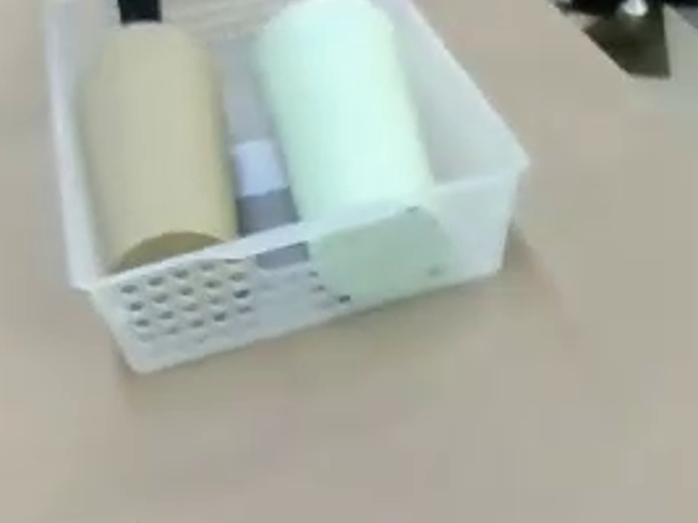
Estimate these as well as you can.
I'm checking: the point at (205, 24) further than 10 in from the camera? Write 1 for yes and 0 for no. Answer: 1
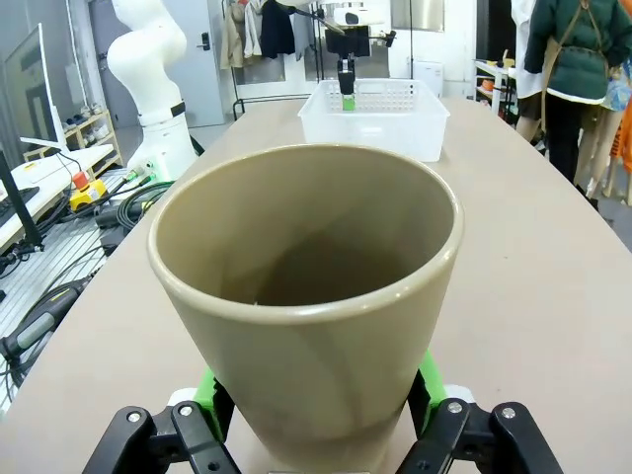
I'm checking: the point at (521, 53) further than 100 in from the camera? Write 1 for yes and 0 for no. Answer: 0
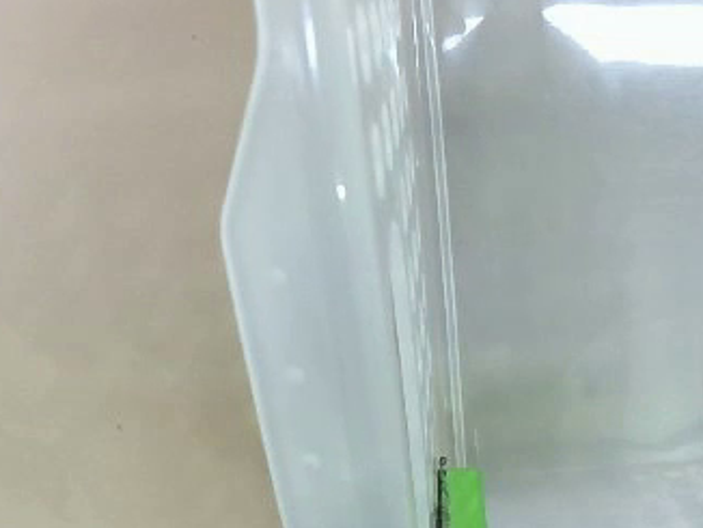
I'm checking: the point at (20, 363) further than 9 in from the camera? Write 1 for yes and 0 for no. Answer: 0
